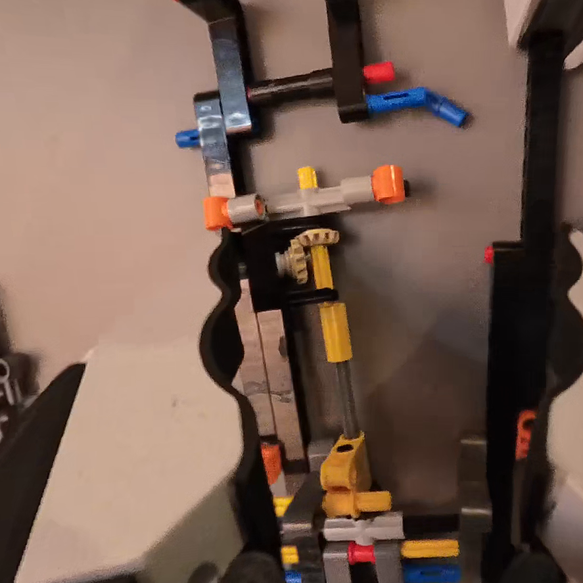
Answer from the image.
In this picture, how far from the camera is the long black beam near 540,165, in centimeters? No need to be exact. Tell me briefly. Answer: The long black beam near 540,165 sits 13 cm from the camera.
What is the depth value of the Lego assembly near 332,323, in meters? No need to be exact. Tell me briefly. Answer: Relative to the camera, the Lego assembly near 332,323 sits at a depth of 0.15 m.
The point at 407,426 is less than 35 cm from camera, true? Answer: yep
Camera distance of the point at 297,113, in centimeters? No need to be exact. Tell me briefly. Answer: The point at 297,113 appears at a camera distance of 16 cm.
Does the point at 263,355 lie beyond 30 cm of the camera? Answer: nope
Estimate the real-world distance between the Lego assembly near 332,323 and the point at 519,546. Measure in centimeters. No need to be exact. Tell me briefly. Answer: Straight-line distance, the Lego assembly near 332,323 to the point at 519,546: 9 cm.
